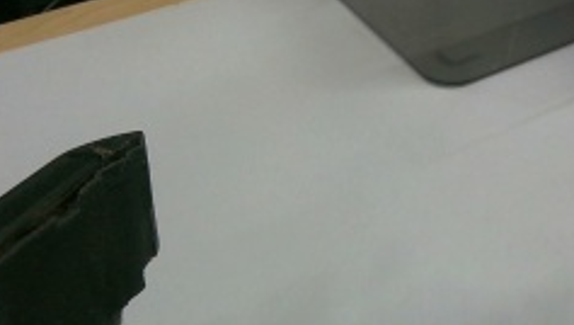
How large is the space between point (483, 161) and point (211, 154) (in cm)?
13.8

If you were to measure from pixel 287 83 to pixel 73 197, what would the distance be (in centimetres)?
24.9

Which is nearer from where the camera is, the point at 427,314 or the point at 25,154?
the point at 427,314

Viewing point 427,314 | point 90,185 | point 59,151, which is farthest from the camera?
point 59,151

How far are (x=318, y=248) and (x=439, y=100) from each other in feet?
0.37

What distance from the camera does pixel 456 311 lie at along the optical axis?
0.19 meters

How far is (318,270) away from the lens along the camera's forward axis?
219mm

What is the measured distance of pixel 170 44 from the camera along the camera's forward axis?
0.37 metres

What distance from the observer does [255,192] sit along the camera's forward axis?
0.843 ft

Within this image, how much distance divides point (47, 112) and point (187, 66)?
0.09 metres

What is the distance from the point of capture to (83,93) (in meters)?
0.34

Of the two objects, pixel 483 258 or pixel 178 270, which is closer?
pixel 483 258

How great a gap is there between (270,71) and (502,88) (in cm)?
14.0

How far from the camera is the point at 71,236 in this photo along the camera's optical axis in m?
0.07

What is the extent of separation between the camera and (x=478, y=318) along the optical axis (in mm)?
190

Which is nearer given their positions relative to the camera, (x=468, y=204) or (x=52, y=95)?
(x=468, y=204)

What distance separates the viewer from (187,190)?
0.27 metres

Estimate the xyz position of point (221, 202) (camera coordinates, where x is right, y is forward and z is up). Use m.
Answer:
(-0.030, 0.257, -0.019)

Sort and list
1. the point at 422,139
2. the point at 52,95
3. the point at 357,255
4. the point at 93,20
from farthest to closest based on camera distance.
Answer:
1. the point at 93,20
2. the point at 52,95
3. the point at 422,139
4. the point at 357,255

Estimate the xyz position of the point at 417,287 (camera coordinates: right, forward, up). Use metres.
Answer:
(0.052, 0.204, -0.049)

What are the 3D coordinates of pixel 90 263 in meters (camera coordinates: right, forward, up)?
(-0.026, 0.075, -0.013)

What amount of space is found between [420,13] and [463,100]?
5.3 cm

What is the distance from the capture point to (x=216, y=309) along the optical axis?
0.22 metres
